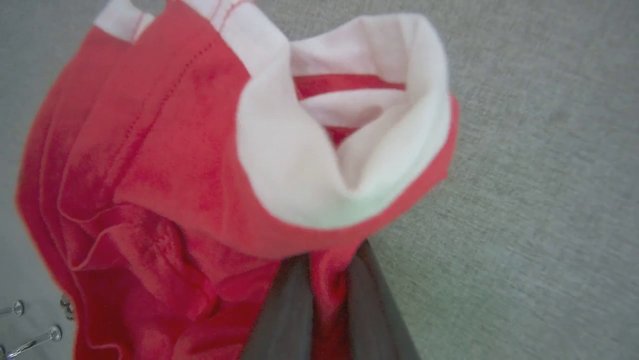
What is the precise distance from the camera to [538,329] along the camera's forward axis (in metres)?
0.08

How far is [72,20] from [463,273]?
9.75 inches

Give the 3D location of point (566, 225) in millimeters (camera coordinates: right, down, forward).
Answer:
(86, 16, 82)

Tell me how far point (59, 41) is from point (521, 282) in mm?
269

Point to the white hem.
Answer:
(299, 165)

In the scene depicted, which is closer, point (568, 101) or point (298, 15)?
point (568, 101)

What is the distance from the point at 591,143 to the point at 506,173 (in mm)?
30

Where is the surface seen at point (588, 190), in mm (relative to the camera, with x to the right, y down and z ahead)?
(93, 4, 81)

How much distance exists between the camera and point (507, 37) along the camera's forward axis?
0.289ft

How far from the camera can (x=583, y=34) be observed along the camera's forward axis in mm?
83

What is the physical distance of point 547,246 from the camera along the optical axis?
0.08 metres

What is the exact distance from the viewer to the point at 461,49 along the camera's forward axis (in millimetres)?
91

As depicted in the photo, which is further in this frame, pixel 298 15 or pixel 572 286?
pixel 298 15

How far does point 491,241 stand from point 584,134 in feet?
0.16

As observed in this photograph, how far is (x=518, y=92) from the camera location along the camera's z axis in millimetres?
86

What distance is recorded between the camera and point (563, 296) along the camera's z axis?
8.2 centimetres

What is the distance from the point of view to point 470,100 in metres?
0.09
